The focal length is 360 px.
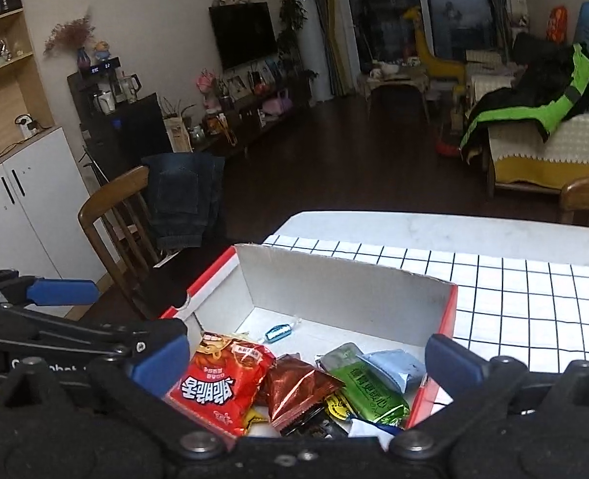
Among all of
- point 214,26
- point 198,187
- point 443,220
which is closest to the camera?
point 443,220

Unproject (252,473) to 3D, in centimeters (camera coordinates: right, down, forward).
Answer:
(-0.7, 3.6, 4.8)

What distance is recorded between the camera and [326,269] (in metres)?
0.40

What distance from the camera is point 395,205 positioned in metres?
2.04

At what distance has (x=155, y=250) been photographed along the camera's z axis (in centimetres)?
127.4

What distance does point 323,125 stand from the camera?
142.32 inches

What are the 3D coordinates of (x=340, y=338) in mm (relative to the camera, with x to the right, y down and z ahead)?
(55, 119, 426)

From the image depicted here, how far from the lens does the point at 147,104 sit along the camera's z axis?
7.031ft

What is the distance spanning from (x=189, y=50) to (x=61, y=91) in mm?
1309

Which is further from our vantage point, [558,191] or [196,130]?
[196,130]

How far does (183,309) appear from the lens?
1.282ft

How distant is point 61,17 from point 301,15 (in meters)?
2.96

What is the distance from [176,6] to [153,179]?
7.672ft

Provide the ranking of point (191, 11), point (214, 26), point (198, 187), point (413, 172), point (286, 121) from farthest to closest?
point (286, 121), point (214, 26), point (191, 11), point (413, 172), point (198, 187)

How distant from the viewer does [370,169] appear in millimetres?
2521

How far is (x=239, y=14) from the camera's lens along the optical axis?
327.1 cm

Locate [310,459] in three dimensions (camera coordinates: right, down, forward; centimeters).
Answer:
(0.2, 3.6, 5.2)

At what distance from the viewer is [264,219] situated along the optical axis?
2.22m

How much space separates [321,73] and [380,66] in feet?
4.06

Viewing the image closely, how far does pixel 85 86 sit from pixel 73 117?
0.21 meters

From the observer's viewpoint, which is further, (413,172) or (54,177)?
(413,172)

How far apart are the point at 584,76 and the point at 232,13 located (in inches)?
125.62

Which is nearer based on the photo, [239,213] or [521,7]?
[239,213]
